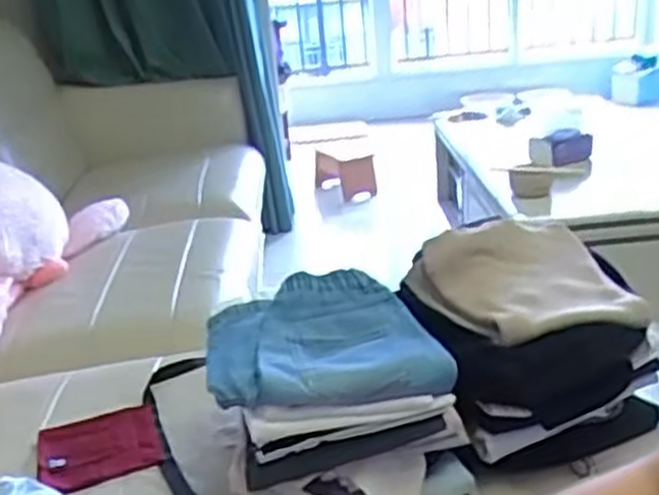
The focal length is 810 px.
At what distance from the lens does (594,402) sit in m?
0.988

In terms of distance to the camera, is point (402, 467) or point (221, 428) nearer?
point (402, 467)

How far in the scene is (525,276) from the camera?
109.7cm

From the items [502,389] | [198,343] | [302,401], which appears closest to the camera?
[302,401]

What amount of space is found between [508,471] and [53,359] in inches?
34.68

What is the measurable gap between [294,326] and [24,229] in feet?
3.133

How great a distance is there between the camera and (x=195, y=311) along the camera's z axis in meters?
1.708

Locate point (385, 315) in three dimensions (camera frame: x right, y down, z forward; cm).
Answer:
(7.1, 8.7, 103.7)

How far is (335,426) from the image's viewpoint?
3.035ft

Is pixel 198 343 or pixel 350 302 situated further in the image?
pixel 198 343

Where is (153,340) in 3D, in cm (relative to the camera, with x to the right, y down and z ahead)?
(-34.9, 18.4, 159.8)

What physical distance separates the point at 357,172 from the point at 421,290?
1.880 meters

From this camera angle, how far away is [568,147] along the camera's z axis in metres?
2.005

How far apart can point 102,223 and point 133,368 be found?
720 millimetres

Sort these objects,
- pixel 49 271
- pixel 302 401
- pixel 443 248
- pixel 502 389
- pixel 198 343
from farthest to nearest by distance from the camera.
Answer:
1. pixel 49 271
2. pixel 198 343
3. pixel 443 248
4. pixel 502 389
5. pixel 302 401

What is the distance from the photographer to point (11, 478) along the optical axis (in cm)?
106.4

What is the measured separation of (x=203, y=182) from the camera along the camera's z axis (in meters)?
2.349

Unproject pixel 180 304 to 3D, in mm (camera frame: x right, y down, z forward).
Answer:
(-312, 119, 1689)

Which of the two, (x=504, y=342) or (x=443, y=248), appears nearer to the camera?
(x=504, y=342)

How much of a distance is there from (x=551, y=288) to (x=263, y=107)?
1.831m

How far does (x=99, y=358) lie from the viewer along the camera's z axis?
5.087 ft

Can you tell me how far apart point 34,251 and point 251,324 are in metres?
0.919

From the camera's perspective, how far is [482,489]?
3.260 feet
